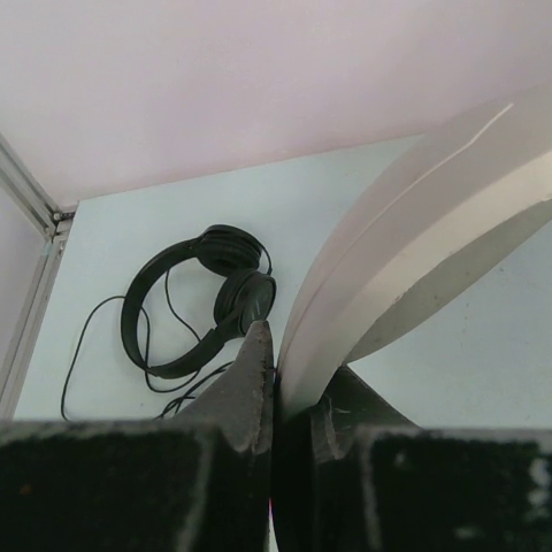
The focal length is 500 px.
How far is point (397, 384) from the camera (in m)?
0.452
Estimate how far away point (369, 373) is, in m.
0.464
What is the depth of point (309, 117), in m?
0.642
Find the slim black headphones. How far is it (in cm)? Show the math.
Location: (225, 247)
Opposite edges: (126, 351), (263, 247)
Apparent span = sqrt((263 - 126)^2 + (351 - 247)^2) = 172 px
Real span: about 17.9 cm
Depth = focal length * real span / apparent span = 500 * 17.9 / 172 = 52.0 cm
